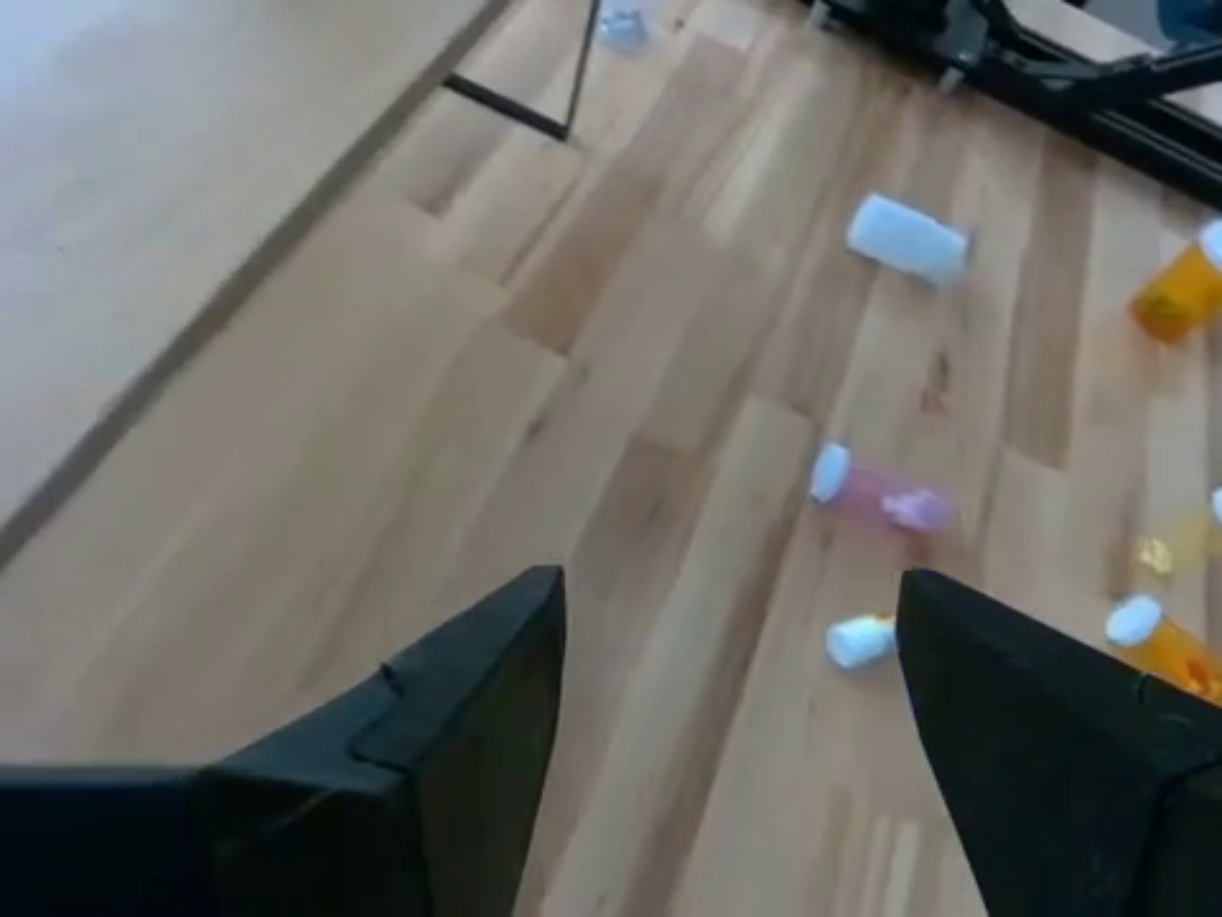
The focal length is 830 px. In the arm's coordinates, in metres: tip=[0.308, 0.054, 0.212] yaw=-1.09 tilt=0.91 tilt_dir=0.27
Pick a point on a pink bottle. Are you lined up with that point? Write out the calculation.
Pink bottle: at (856, 487)
Where the gripper would land if lowered vertically: (543, 826)
Offset right in the image ~ 0.140 m
Offset up in the image ~ 0.157 m
Image right, in the arm's axes = (cos(yaw), sin(yaw)) = (cos(-1.09), sin(-1.09)) = (0.462, -0.887)
Image up, in the arm's axes = (-sin(yaw), cos(yaw)) = (0.887, 0.462)
Move = offset right * image right + offset up * image up = 0.140 * (0.462, -0.887) + 0.157 * (0.887, 0.462) = (0.204, -0.052) m
New position = tip + move = (0.308, 0.054) + (0.204, -0.052) = (0.512, 0.002) m
Distance to move = sqrt(0.204**2 + (-0.052)**2) = 0.211 m
Lined up (within 0.02 m)? 0.211 >= 0.02, so no
